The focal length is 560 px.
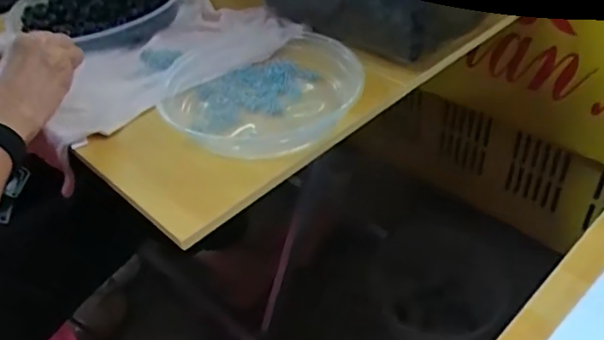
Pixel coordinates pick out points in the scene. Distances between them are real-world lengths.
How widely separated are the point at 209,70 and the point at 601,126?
60.2 cm

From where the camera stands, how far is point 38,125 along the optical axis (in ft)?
1.956

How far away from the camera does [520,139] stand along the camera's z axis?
1.100m

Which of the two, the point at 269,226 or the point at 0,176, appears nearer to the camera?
the point at 0,176

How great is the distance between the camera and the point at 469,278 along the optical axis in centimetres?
109.0

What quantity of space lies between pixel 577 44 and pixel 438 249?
0.484 metres

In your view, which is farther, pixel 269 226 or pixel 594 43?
pixel 269 226

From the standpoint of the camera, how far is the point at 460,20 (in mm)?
667

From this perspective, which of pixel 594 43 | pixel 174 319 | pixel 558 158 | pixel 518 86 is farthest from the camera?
pixel 174 319

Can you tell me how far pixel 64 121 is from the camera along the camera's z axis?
0.682 meters

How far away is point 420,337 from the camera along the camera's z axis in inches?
42.74

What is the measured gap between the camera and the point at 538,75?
893 mm

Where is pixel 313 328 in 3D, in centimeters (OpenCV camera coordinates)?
(2.3, 31.9, 112.7)

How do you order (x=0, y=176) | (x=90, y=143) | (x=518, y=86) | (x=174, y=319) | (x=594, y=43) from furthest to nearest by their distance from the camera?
(x=174, y=319) → (x=518, y=86) → (x=594, y=43) → (x=90, y=143) → (x=0, y=176)

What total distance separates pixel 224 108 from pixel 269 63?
0.102m

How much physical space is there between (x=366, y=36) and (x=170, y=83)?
0.796 feet

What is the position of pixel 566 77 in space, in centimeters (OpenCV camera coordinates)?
(40.5, -14.2, 85.7)

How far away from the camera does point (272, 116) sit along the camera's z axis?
2.070 ft

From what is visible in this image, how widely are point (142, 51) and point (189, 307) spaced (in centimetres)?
65.2

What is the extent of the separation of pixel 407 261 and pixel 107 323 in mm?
717

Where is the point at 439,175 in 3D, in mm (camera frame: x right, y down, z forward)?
(322, 13, 1313)

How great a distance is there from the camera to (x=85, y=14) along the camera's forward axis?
0.865m

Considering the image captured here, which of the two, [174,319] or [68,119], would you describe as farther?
[174,319]
